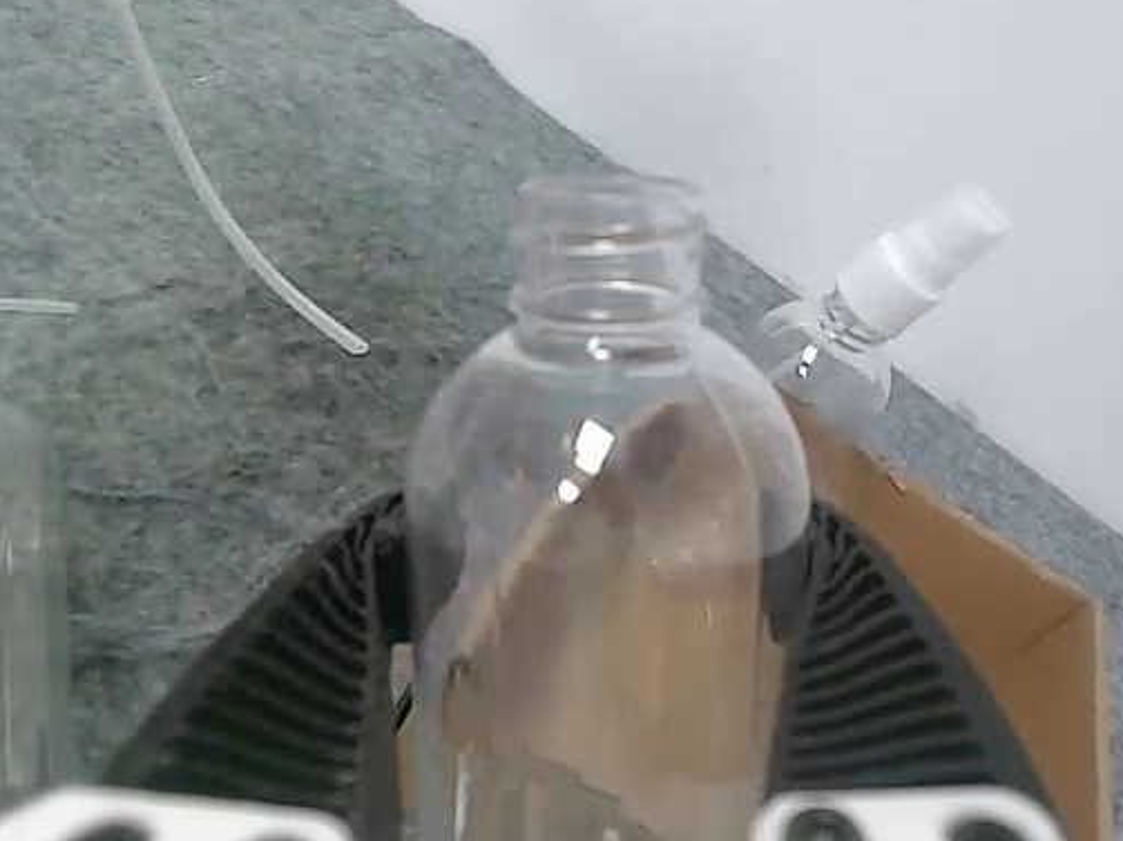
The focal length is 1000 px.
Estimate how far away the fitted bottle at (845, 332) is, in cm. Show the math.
True span ≈ 6.5 cm
Edges: (801, 401), (925, 212)
Span in pixels = √((925 - 801)² + (401 - 212)²) = 226 px
Depth = focal length · true span / span in pixels = 1000 · 6.5 / 226 = 28.8 cm
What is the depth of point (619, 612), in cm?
11.2
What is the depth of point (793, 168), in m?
0.46
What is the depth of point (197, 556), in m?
0.25
